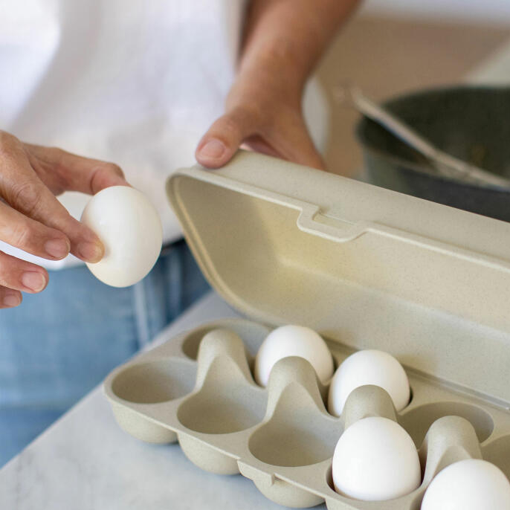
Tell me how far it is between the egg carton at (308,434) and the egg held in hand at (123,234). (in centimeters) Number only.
13.7
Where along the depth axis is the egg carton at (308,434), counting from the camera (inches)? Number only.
25.4
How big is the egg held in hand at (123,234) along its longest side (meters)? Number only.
0.051
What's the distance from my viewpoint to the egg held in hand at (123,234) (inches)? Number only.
25.4
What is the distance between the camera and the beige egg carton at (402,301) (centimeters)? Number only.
70.4
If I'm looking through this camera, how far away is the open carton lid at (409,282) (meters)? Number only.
0.691
